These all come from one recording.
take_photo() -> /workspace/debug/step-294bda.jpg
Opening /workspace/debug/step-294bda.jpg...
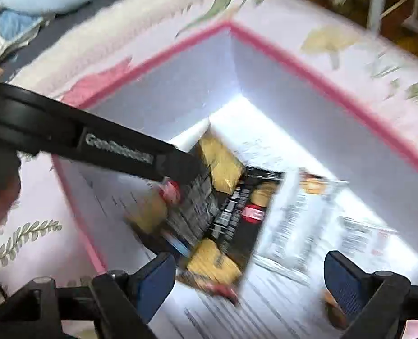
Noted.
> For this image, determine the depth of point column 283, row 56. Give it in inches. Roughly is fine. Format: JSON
{"value_in": 11}
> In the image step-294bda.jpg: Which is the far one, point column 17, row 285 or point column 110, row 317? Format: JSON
{"value": "point column 17, row 285"}
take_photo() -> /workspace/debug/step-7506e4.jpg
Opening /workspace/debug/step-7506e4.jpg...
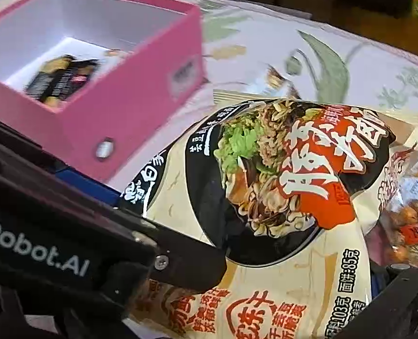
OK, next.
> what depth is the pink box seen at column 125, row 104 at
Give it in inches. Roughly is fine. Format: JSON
{"value_in": 13}
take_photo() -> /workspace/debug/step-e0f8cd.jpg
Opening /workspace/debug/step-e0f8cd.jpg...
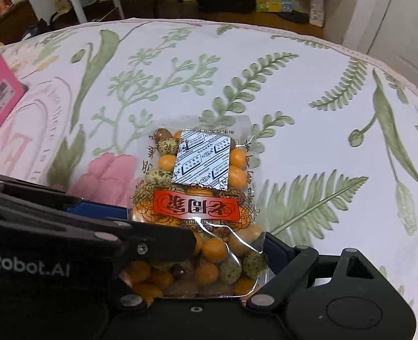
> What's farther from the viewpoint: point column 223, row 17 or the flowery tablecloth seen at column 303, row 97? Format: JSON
{"value": "point column 223, row 17"}
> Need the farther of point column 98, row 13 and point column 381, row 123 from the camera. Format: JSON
{"value": "point column 98, row 13"}
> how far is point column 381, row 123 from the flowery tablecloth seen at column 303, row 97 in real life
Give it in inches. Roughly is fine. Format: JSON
{"value_in": 4}
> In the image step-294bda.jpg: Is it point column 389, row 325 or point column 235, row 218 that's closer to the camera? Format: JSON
{"value": "point column 389, row 325"}
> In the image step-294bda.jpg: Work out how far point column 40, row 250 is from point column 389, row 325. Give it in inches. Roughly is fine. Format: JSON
{"value_in": 15}
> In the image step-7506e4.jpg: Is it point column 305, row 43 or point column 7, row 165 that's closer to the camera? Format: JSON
{"value": "point column 7, row 165"}
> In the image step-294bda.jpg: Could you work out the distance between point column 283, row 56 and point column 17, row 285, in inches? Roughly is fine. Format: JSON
{"value_in": 15}
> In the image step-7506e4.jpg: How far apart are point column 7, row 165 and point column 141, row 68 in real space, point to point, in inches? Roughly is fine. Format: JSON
{"value_in": 11}
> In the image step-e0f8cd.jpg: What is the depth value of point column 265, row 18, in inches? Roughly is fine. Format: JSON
{"value_in": 46}
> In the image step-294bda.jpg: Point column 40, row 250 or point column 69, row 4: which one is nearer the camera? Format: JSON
{"value": "point column 40, row 250"}
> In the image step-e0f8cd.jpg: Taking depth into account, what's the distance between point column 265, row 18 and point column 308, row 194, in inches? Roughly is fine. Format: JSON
{"value_in": 57}
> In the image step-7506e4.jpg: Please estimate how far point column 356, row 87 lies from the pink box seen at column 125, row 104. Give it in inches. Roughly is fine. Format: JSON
{"value_in": 11}
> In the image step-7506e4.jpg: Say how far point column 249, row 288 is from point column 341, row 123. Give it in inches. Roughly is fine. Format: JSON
{"value_in": 3}
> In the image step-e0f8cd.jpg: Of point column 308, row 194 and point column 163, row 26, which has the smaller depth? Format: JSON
{"value": "point column 308, row 194"}
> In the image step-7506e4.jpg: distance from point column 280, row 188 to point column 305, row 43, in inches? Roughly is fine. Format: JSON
{"value_in": 17}
